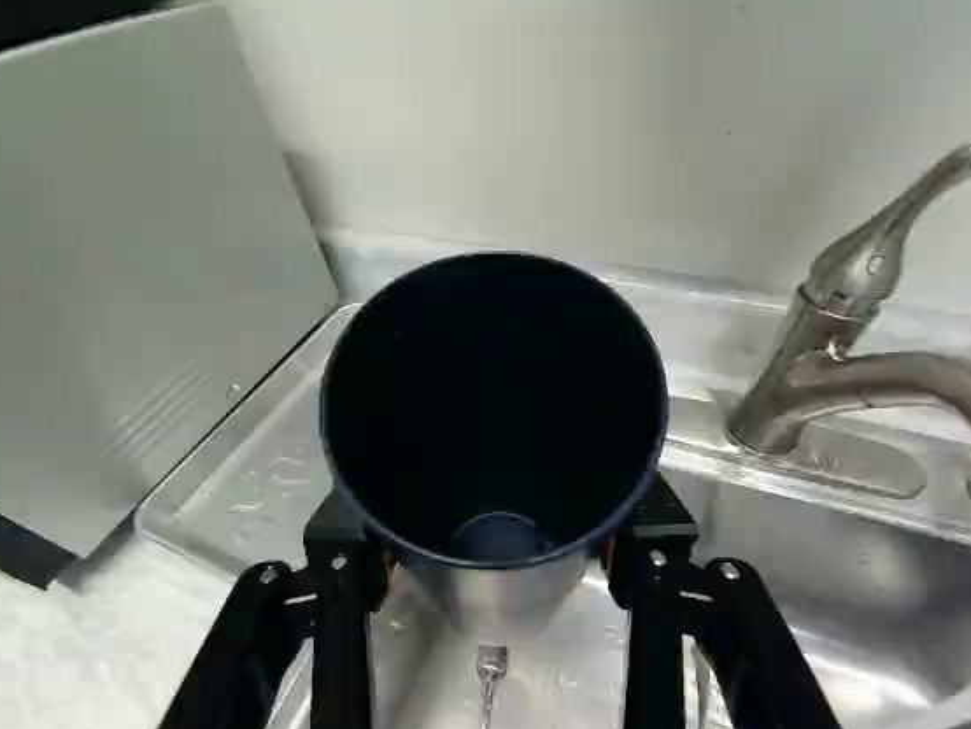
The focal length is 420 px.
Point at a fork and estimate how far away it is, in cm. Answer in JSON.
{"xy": [489, 703], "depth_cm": 43.2}
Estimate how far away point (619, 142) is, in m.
0.356
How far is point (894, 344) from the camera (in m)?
0.361
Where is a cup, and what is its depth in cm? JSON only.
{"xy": [493, 403], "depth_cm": 16.2}
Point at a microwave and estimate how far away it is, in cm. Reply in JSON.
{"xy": [111, 254], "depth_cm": 29.2}
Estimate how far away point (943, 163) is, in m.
0.192
